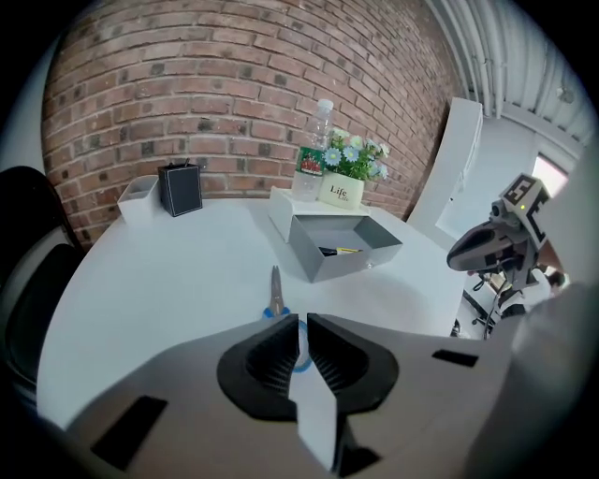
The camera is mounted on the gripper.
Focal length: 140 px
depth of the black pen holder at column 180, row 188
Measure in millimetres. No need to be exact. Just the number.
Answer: 262
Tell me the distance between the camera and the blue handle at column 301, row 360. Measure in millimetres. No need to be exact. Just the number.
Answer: 121
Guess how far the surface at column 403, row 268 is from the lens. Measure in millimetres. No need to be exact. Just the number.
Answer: 308
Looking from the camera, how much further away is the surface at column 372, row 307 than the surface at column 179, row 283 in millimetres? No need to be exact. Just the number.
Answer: 40
